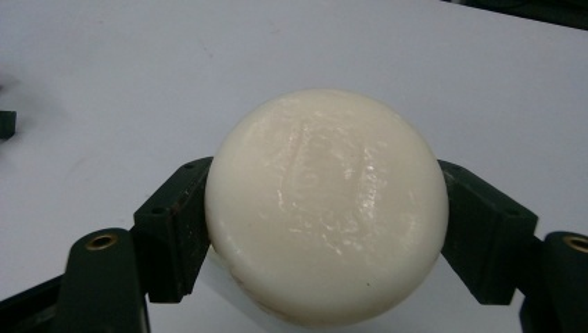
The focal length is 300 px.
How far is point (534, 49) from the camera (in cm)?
26.6
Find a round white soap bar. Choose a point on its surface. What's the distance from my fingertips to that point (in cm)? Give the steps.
Where the fingertips would meet: at (317, 183), depth ≈ 11.2 cm
Round white soap bar: at (327, 194), depth ≈ 7.4 cm
Forward = object depth - fingertip depth = 7.4 - 11.2 = -3.8 cm
Right of the fingertips ≈ 0.0 cm
Down from the fingertips ≈ 0.0 cm
Total distance = √(forward² + right² + down²) = √((-3.8)² + 0.0² + 0.0²) = 3.8 cm
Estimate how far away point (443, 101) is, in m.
0.240
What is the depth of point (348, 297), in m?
0.066
